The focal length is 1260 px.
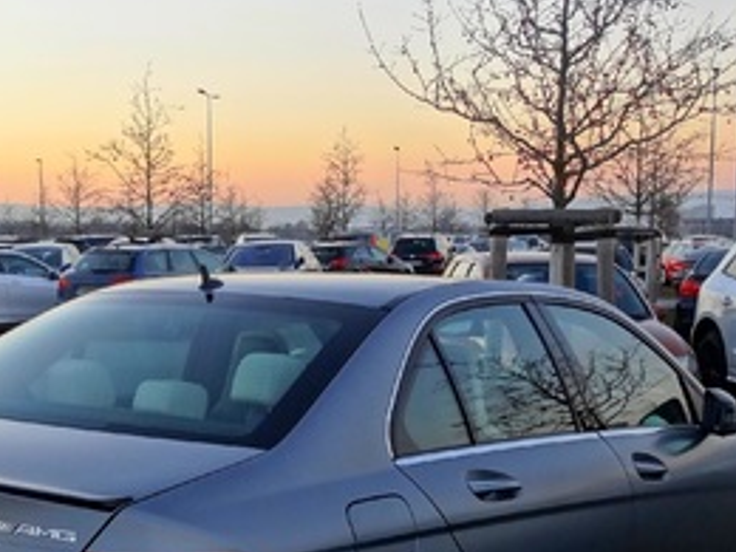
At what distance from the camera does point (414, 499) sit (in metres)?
3.21

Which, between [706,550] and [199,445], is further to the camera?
[706,550]

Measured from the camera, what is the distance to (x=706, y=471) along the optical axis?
4.67 meters

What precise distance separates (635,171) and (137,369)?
10.8 metres

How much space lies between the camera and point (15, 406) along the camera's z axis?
3473 mm

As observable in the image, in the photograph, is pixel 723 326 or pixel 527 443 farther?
pixel 723 326

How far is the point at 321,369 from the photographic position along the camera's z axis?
3363 mm

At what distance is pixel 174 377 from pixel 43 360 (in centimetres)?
53

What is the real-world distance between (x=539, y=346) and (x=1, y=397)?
1736mm

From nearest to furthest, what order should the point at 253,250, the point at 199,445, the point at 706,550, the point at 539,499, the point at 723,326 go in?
the point at 199,445, the point at 539,499, the point at 706,550, the point at 723,326, the point at 253,250

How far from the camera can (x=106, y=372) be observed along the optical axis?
360cm

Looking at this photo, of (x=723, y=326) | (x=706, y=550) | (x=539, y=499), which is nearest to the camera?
(x=539, y=499)

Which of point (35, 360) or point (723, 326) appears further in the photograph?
point (723, 326)

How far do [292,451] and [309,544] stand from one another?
0.87 feet

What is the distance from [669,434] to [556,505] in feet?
3.19

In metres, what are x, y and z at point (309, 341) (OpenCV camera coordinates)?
(-0.16, 0.18, 3.53)

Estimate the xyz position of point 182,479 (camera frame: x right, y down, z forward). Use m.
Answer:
(-0.42, 0.47, 2.84)

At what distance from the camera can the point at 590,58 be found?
30.8ft

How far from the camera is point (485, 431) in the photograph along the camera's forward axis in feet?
12.1

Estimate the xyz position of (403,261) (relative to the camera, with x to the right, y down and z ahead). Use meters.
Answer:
(0.99, -0.38, 37.22)

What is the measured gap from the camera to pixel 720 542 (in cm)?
473

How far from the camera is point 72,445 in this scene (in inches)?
120

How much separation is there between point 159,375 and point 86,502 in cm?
86
